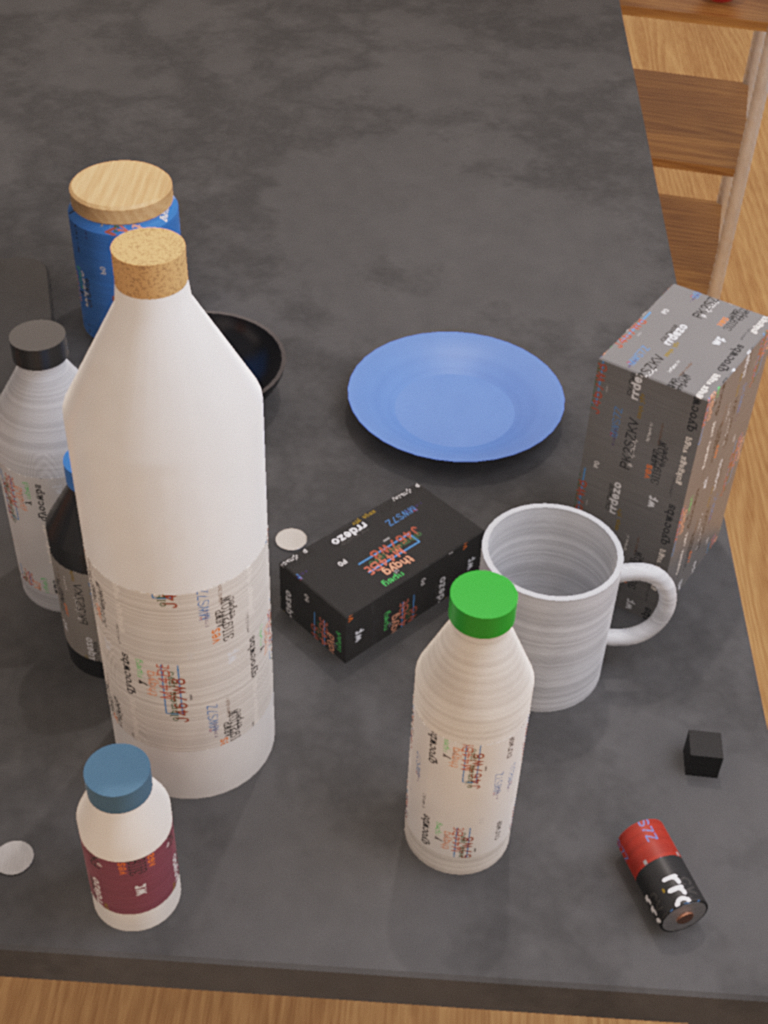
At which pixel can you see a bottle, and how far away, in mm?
(128, 839), 606 mm

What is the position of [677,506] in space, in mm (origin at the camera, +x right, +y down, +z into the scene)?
(167, -3, 758)

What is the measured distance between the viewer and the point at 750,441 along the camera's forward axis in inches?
78.29

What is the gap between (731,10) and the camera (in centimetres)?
166.4

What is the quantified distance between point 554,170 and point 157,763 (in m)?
0.780

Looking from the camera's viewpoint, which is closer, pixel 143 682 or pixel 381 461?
pixel 143 682

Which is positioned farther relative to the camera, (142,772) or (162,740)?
(162,740)

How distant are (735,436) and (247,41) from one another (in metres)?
0.896

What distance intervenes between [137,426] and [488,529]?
0.254 m

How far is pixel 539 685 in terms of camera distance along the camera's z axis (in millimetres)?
750

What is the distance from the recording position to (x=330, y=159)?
4.152 ft

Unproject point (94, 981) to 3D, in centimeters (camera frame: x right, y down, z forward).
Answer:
(-14.4, 23.4, 66.1)

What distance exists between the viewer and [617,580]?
0.722 m

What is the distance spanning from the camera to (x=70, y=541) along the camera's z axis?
708 millimetres

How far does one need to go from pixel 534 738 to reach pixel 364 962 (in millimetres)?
169

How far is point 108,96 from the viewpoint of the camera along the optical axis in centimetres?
135.3

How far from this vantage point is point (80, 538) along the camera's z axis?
0.706m

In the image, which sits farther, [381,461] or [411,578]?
[381,461]
